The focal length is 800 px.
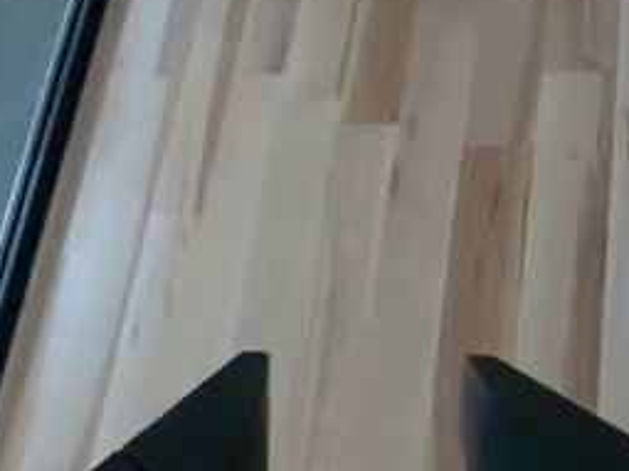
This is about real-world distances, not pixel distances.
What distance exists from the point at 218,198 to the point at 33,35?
68.56 inches

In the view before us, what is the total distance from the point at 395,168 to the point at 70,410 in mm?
267

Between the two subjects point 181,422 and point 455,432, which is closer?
point 181,422

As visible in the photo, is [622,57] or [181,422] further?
[622,57]

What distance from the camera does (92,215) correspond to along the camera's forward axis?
1.926ft

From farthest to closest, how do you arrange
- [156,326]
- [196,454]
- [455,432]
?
[156,326]
[455,432]
[196,454]

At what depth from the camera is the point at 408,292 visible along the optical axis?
1.541ft

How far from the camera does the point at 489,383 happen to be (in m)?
0.096

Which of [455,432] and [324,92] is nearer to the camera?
[455,432]

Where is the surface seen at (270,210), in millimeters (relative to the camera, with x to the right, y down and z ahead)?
(-30, -16, 528)

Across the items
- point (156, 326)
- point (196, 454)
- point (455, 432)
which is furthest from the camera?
point (156, 326)

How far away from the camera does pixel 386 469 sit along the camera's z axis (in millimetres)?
434

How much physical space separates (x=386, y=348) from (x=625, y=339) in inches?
5.10

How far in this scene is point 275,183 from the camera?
535 millimetres

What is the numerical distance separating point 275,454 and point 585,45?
12.09 inches

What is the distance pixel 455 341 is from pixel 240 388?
1.210 ft

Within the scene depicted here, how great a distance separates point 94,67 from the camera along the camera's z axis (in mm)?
645

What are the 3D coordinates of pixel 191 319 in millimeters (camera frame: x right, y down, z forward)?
(-81, 55, 519)

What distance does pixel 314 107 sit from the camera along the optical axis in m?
0.546

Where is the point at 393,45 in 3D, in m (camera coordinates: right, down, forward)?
(0.053, -0.127, 0.541)

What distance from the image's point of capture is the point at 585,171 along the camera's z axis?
1.497ft

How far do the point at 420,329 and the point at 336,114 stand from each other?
16.2cm

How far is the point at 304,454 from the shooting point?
0.455 meters
